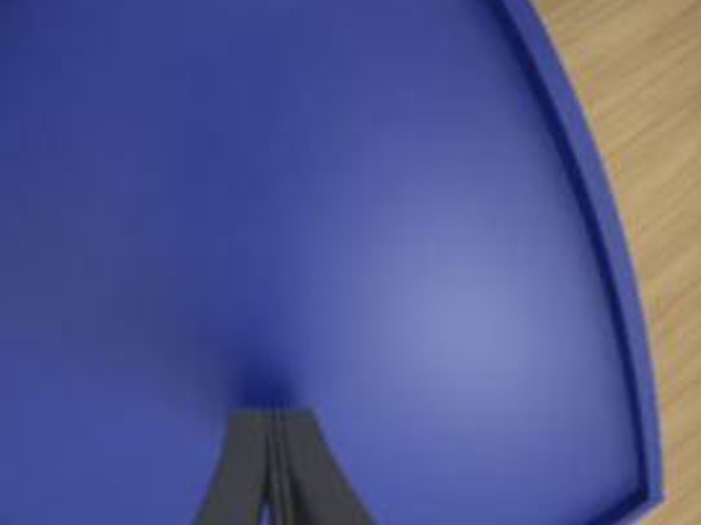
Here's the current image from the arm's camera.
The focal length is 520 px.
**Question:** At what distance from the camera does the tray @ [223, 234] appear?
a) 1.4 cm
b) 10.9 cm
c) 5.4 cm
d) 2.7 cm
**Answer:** b

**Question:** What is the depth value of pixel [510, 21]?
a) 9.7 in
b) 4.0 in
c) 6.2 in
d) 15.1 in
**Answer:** b

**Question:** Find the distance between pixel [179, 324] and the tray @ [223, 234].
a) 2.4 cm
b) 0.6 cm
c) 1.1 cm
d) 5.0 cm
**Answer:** a

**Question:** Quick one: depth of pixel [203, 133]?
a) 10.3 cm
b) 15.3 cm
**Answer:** a

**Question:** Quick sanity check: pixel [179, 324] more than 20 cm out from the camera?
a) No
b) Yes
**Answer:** a

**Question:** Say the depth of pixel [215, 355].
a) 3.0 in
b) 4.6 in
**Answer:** b

